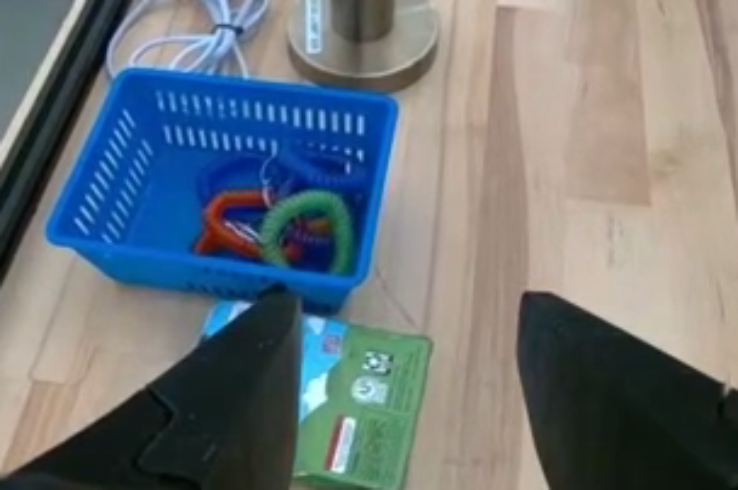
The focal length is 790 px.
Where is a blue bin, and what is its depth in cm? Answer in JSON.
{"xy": [178, 120], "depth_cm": 44.3}
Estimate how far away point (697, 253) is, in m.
0.413
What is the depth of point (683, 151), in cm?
45.2
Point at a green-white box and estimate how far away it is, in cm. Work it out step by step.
Position in the image: (362, 362)
Edges: (338, 489), (368, 329)
Apparent size = sqrt((368 - 338)**2 + (489 - 329)**2) = 163 px
Real size ~ 7.2 cm
Distance from the camera = focal length * real size / apparent size = 790 * 7.2 / 163 = 34.9 cm
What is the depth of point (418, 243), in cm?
42.3
